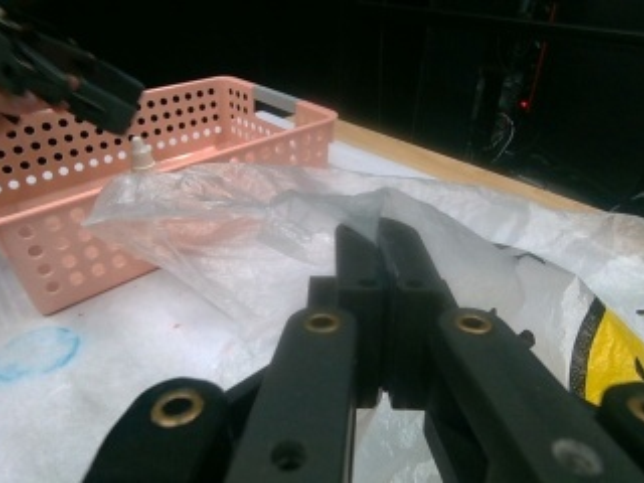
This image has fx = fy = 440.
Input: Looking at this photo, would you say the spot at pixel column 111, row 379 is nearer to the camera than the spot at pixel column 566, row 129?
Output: Yes
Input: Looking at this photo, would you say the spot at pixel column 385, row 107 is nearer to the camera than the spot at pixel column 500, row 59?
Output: Yes
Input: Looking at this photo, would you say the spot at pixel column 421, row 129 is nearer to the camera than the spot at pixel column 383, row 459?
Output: No
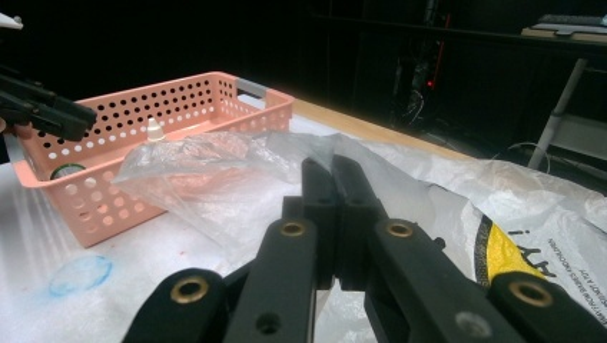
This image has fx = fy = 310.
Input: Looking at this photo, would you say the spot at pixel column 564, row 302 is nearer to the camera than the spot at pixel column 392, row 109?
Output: Yes
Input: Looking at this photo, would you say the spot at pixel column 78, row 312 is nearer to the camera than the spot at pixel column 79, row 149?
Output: Yes
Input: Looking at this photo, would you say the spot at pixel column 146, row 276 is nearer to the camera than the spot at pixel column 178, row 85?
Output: Yes
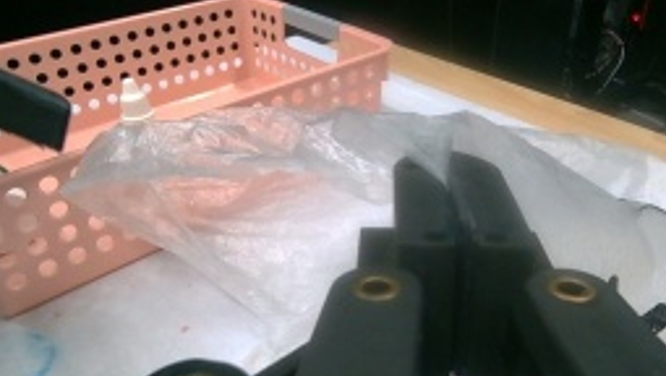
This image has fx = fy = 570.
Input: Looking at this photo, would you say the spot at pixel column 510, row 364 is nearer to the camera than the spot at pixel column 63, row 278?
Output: Yes
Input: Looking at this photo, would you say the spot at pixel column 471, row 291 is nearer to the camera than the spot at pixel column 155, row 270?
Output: Yes
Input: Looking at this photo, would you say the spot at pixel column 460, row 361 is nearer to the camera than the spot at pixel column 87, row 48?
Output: Yes
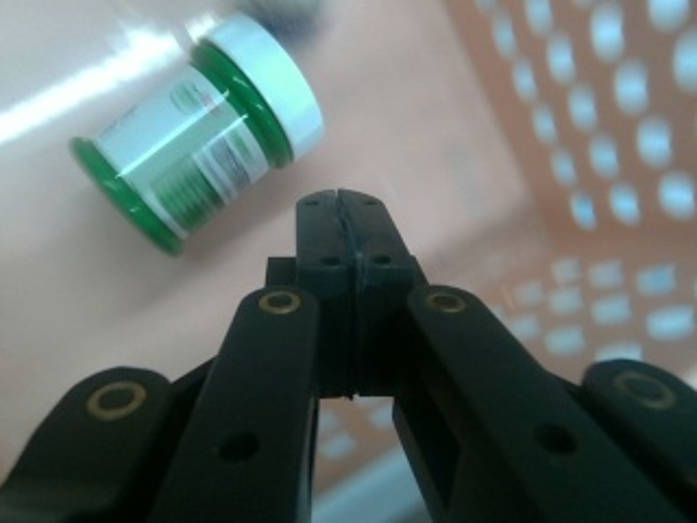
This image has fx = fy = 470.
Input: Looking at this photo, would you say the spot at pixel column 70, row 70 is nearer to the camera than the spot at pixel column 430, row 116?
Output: Yes
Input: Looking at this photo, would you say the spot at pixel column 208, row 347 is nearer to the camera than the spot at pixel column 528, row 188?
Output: Yes
